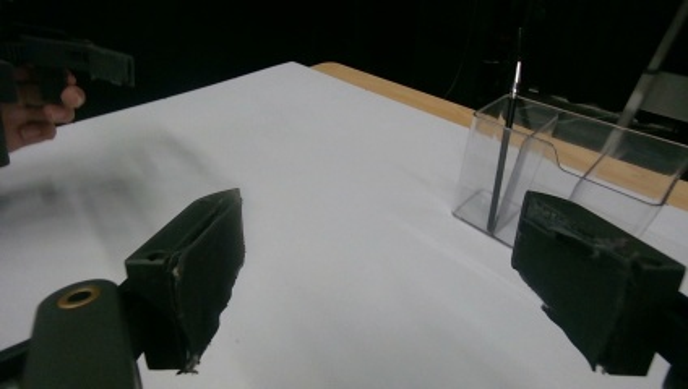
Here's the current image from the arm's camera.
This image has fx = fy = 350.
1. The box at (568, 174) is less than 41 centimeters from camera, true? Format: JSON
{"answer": true}
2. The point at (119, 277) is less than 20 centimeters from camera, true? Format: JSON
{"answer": false}
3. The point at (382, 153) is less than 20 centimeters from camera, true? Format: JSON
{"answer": false}
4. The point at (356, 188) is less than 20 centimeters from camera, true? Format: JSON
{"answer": false}
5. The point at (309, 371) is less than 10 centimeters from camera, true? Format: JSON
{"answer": false}
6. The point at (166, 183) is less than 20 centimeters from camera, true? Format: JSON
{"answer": false}
